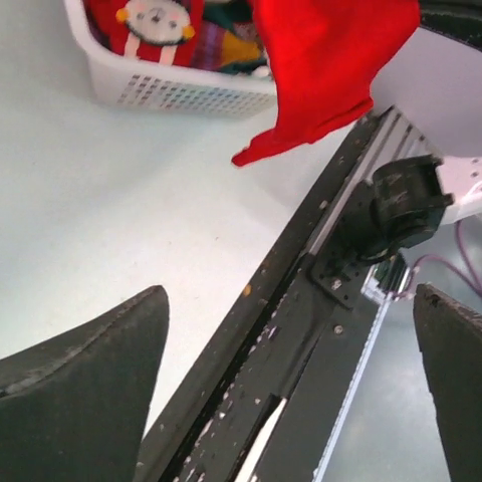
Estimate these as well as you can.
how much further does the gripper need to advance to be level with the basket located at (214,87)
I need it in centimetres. 32.5 cm.
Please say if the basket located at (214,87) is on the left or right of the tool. Left.
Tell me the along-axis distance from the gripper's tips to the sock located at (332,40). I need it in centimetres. 11.1 cm.
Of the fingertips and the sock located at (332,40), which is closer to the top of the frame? The sock located at (332,40).
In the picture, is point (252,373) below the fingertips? Yes.
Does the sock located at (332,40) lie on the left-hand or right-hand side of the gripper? Right.
